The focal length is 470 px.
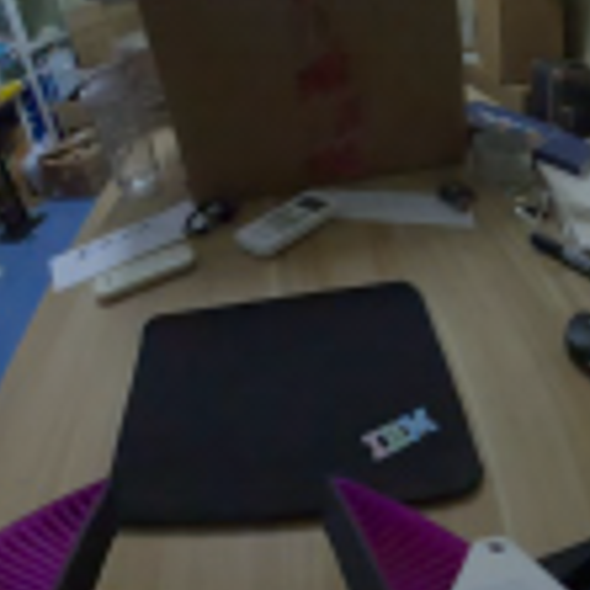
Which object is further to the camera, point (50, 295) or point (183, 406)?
point (50, 295)

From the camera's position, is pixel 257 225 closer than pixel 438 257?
No

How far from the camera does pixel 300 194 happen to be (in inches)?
24.47

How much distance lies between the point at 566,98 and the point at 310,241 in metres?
1.64

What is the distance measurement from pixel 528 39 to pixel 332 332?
212.4 cm

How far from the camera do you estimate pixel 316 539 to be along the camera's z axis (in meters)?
0.26

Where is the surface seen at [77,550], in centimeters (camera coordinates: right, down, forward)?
(-5.3, 6.7, 9.7)

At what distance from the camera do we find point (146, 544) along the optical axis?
25.9 centimetres

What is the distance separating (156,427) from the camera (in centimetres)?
33.0

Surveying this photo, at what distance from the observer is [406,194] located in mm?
587

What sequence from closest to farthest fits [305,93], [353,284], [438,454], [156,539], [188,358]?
1. [156,539]
2. [438,454]
3. [188,358]
4. [353,284]
5. [305,93]

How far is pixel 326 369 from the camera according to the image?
0.36 meters

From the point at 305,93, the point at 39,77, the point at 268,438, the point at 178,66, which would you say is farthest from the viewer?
the point at 39,77

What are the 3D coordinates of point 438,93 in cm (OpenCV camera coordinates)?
(20.5, -27.0, 56.8)

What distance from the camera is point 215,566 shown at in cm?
24.7

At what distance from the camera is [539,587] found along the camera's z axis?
7.7 centimetres

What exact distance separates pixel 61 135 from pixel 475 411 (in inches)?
127.63

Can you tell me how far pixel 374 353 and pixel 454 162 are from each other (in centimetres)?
40.1

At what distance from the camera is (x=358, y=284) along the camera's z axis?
17.88 inches

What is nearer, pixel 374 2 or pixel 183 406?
pixel 183 406

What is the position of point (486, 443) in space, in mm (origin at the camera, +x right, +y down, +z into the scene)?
(139, 101, 297)

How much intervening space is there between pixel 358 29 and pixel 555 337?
0.41 meters

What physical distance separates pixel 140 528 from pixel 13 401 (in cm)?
19.8
